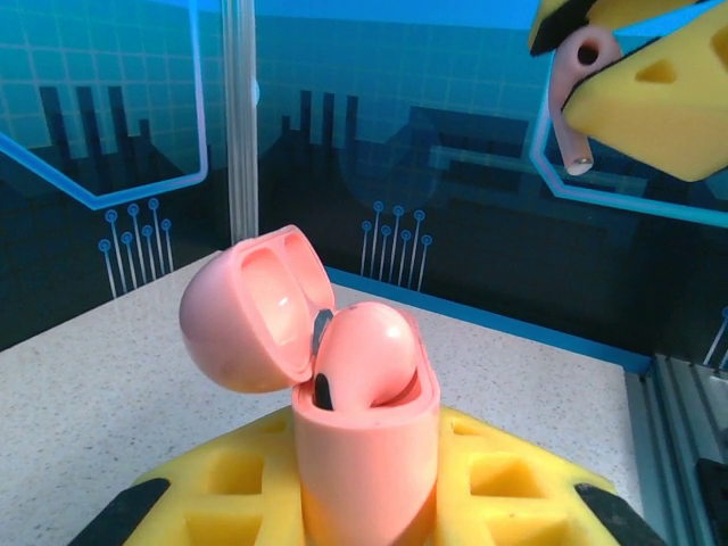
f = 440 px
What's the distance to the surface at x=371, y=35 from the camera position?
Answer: Close to 65.4 cm.
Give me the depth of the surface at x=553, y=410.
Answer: Roughly 51.1 cm.
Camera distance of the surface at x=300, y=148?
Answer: 77.3 cm.
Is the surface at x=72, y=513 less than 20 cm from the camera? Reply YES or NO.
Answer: NO
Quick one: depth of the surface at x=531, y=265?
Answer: That's 67.1 cm.
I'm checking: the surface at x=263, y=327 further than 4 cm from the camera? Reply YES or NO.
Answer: YES
